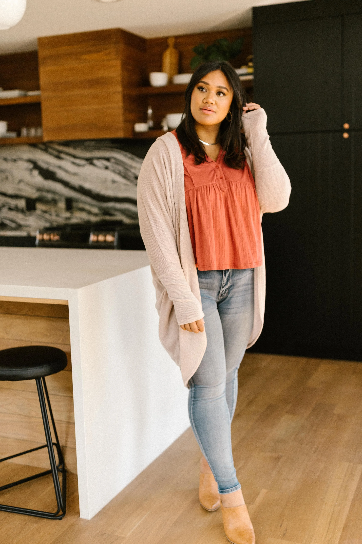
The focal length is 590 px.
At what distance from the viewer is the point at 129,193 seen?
4.65 m

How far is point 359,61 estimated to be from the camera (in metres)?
3.41

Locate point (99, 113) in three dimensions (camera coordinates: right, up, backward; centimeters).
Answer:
(-57, 111, -414)

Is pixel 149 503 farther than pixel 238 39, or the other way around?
pixel 238 39

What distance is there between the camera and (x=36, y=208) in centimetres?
501

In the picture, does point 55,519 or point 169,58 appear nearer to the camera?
point 55,519

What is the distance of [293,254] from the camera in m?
3.71

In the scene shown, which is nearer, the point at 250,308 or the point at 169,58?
the point at 250,308

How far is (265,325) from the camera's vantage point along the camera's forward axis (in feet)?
12.6

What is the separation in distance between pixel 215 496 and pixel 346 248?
198cm

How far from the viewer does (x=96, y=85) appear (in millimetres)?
4093

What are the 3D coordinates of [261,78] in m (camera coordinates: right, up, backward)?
(0.50, 1.21, -3.64)

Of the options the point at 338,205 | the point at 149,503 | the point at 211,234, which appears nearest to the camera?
the point at 211,234

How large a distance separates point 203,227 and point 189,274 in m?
0.16

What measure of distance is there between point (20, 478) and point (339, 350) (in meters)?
2.17

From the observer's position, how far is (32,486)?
7.46ft

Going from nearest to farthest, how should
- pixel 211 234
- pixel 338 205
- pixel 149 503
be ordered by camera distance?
pixel 211 234 < pixel 149 503 < pixel 338 205

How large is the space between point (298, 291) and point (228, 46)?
1.68m

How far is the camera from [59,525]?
2.02 metres

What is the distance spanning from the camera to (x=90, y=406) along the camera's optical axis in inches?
80.1

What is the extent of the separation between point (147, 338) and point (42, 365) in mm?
555

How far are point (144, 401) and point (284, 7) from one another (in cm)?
250

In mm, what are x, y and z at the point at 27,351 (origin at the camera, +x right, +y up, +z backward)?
(-535, -278, -2079)
